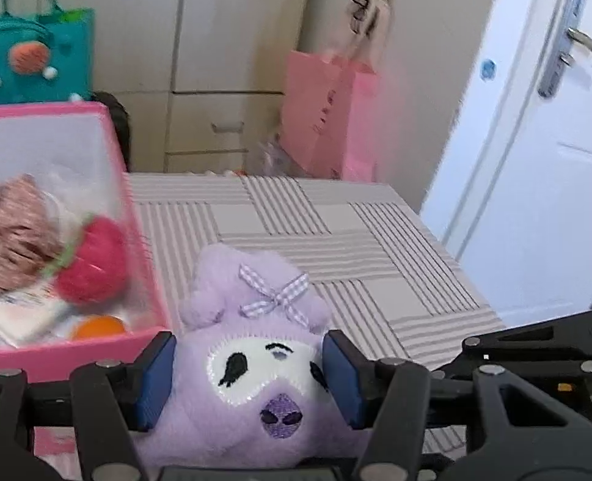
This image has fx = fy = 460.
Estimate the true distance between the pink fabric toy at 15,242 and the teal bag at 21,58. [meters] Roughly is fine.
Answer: 0.63
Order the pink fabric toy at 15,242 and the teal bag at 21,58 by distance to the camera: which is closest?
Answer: pink fabric toy
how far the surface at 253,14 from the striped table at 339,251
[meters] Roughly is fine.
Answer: 0.88
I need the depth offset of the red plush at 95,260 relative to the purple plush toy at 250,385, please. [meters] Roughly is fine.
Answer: 0.15
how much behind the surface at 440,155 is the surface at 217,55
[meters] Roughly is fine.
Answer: 0.36
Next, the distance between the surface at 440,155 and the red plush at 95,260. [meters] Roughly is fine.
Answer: 0.64
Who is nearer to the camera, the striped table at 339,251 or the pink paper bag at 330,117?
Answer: striped table
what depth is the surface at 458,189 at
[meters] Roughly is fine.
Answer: 0.82
